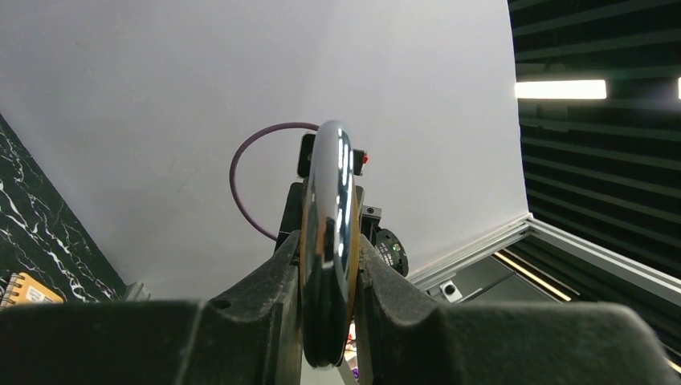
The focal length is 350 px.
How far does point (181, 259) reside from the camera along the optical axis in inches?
28.89

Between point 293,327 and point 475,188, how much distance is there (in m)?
0.850

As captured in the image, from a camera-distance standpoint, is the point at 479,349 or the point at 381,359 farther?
the point at 381,359

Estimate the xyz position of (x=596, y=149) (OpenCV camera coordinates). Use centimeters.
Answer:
(168.2, -29.8, 220.0)

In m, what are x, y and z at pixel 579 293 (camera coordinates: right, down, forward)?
(2.063, 0.826, 2.885)

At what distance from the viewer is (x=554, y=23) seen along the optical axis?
2000 mm

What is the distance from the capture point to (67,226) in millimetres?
597

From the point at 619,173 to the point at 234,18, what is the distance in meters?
2.516

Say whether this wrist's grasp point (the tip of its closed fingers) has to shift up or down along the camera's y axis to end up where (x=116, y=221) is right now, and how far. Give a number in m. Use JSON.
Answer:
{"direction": "down", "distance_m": 0.033}

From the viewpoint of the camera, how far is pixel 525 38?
2235mm

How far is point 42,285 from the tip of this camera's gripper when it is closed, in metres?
0.544

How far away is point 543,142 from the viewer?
100.04 inches

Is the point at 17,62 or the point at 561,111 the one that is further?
the point at 561,111

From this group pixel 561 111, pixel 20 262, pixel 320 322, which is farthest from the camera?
pixel 561 111

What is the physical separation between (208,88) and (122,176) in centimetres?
23.5

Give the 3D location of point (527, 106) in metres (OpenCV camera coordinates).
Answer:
(1.407, -0.654, 2.509)

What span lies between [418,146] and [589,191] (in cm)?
230.0

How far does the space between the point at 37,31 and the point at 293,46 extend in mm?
424

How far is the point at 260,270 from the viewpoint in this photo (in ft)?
0.319

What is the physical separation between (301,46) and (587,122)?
7.375 feet

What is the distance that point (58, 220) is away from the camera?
57.8 centimetres

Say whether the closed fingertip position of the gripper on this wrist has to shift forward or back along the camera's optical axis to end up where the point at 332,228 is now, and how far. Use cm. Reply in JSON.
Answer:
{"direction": "back", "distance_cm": 4.8}

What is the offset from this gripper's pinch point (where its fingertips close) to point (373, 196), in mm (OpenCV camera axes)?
(93, -15, 648)

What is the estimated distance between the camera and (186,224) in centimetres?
71.2

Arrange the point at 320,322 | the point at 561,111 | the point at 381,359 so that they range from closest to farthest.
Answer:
the point at 381,359 → the point at 320,322 → the point at 561,111

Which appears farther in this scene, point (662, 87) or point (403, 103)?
point (662, 87)

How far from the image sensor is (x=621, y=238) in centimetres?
242.8
